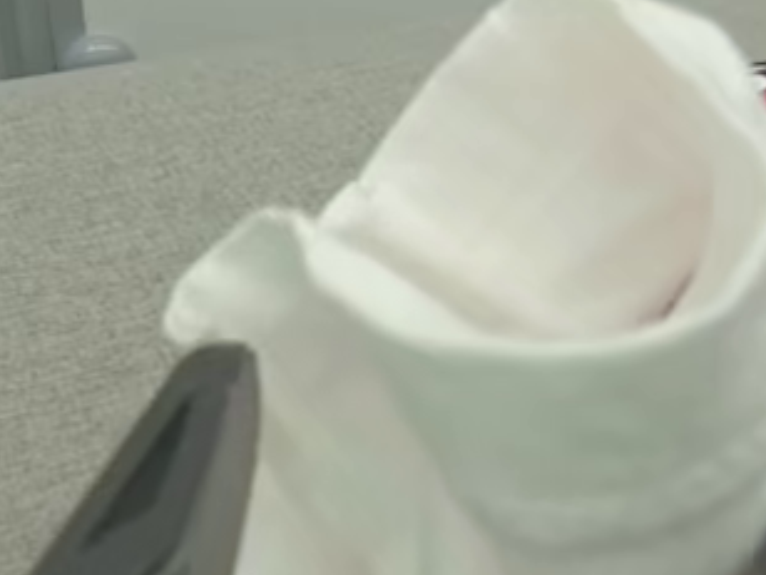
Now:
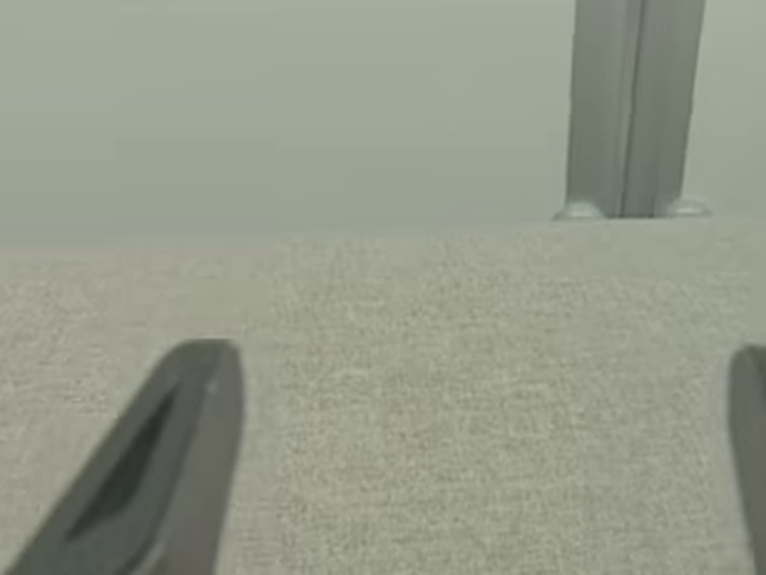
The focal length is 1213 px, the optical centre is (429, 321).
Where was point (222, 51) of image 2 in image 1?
out of view
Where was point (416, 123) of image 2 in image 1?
out of view
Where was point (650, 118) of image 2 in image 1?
out of view
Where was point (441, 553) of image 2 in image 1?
out of view
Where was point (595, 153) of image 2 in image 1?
out of view
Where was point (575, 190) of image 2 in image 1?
out of view
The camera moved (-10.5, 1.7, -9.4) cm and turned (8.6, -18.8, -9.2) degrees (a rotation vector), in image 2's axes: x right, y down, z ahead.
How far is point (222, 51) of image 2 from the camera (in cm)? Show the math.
In image 1: out of view, so can't triangulate
Estimated depth ≈ 70.1 cm
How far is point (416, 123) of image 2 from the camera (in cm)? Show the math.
In image 1: out of view, so can't triangulate
Estimated depth ≈ 73.2 cm
